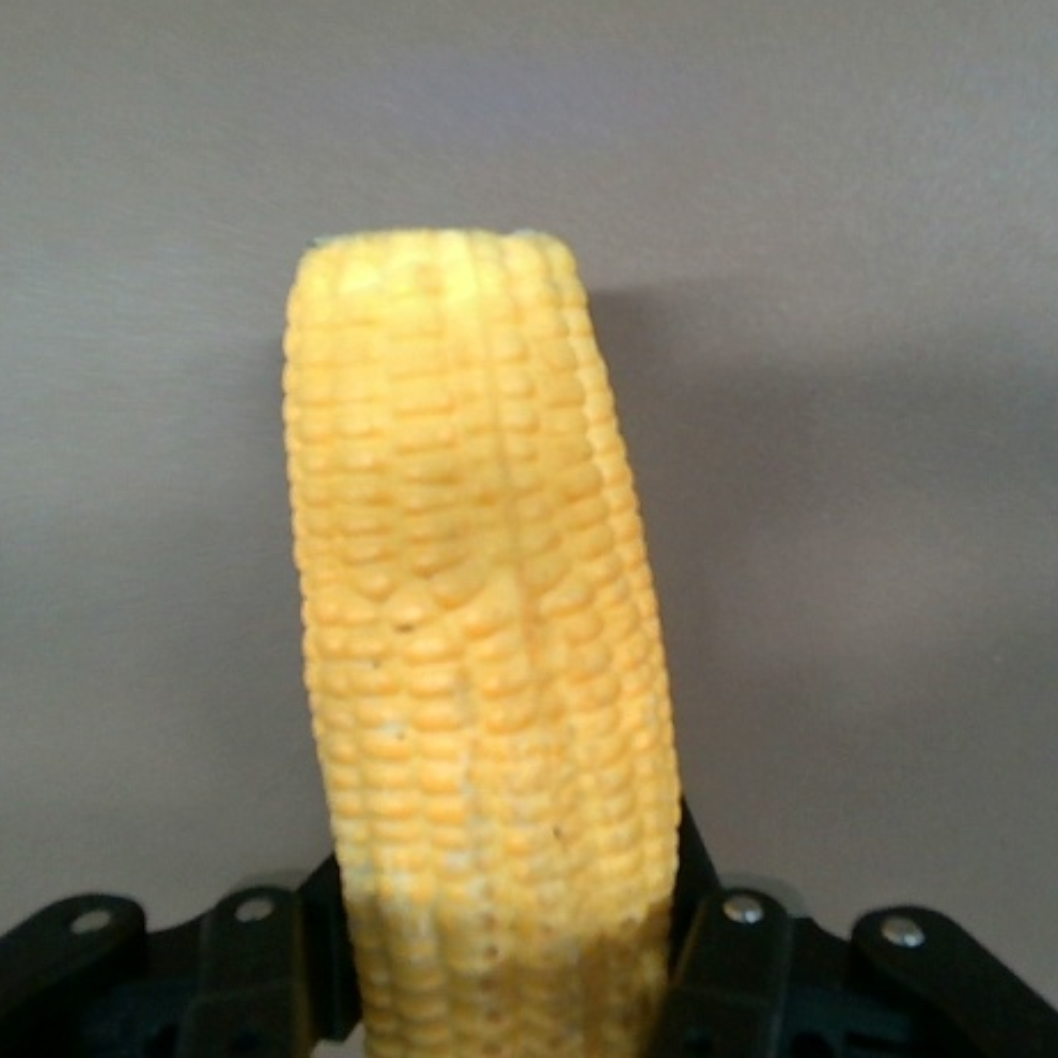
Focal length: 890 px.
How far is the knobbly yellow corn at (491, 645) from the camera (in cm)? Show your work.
Physical size ≈ 4.7 cm
Edge pixels: (307, 669), (658, 625)
Apparent size = sqrt((658 - 307)^2 + (669 - 625)^2) = 354 px
Depth = focal length * physical size / apparent size = 890 * 4.7 / 354 = 11.8 cm
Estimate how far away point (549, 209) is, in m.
0.157
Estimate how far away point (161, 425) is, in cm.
16.3
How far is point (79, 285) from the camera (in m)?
0.159
